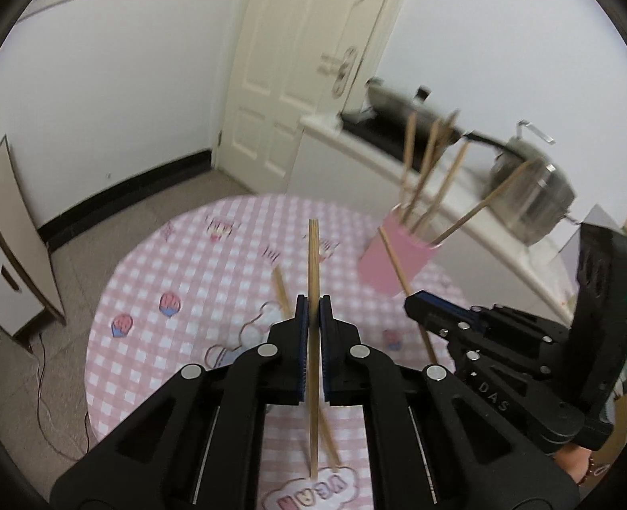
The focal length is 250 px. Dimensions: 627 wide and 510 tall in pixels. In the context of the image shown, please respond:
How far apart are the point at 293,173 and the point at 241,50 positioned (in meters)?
1.076

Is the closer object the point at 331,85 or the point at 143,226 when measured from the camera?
the point at 331,85

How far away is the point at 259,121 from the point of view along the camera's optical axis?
1241 mm

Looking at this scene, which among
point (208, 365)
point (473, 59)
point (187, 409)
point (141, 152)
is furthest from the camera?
point (141, 152)

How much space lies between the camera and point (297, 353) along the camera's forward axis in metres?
0.077

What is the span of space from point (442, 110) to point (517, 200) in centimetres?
48.0

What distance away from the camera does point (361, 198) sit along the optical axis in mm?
585

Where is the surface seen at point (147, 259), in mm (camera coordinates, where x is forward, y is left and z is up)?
(268, 215, -9)

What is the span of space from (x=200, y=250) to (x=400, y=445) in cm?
31.8

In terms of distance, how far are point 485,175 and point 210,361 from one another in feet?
3.370

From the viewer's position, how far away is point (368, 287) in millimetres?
345

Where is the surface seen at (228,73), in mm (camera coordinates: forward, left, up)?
(1154, 528, 1099)

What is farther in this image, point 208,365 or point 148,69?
point 148,69

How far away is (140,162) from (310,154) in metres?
1.242

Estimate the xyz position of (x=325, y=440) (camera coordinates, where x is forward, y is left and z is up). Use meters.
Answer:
(0.191, -0.011, -0.182)

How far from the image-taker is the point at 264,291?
0.970ft

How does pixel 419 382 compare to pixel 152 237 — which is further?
pixel 152 237

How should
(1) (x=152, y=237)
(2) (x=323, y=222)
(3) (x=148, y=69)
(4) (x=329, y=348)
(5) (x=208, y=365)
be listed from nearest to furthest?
1. (4) (x=329, y=348)
2. (5) (x=208, y=365)
3. (1) (x=152, y=237)
4. (2) (x=323, y=222)
5. (3) (x=148, y=69)

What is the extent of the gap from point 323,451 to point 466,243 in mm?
496

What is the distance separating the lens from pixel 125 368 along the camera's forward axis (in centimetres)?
17.7

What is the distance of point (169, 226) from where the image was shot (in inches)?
12.41

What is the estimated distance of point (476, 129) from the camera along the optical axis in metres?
0.682

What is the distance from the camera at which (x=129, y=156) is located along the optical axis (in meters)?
1.075
